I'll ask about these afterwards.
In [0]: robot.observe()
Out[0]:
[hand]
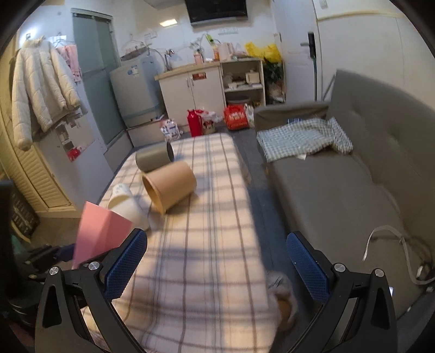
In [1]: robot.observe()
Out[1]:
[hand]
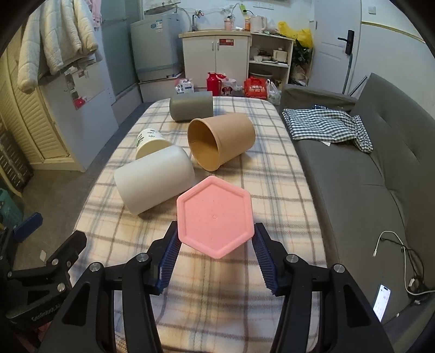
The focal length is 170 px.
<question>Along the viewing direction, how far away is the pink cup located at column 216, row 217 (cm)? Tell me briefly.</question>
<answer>Around 10.2 centimeters.</answer>
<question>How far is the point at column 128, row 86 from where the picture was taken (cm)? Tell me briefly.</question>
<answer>147.7 centimeters.</answer>
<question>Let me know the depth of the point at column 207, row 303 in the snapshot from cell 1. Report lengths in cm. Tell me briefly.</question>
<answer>Looks like 15.4 centimeters.</answer>
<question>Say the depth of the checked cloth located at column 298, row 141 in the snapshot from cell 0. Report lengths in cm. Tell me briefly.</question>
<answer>Roughly 80.0 centimeters from the viewpoint.</answer>
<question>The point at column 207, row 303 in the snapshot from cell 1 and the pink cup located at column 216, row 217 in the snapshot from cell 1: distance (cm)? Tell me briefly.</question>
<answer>About 12.7 centimeters apart.</answer>
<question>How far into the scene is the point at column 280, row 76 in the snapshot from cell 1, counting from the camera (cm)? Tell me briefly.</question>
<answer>About 168.2 centimeters.</answer>
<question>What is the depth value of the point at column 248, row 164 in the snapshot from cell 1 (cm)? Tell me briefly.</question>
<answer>29.5 centimeters from the camera.</answer>
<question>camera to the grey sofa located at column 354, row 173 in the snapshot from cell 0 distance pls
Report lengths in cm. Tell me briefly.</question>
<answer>59.5 centimeters.</answer>
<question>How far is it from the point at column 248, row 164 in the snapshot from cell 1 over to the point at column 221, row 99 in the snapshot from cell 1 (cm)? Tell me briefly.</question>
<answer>Roughly 30.4 centimeters.</answer>
